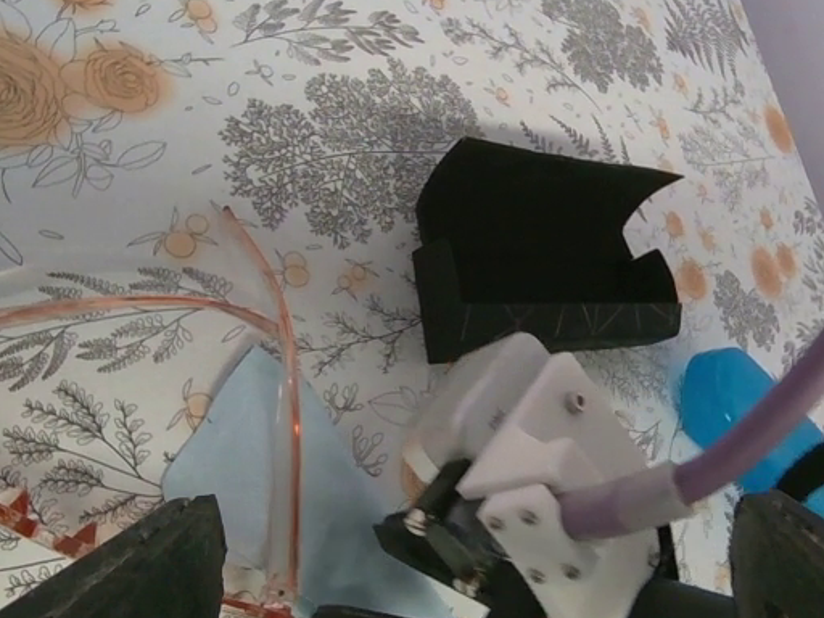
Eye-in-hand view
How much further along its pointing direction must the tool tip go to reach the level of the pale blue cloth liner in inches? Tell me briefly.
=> About 4.8 inches, forward only.
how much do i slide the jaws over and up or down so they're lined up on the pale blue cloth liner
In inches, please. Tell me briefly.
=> Jog 1.8 inches left and 5.6 inches down.
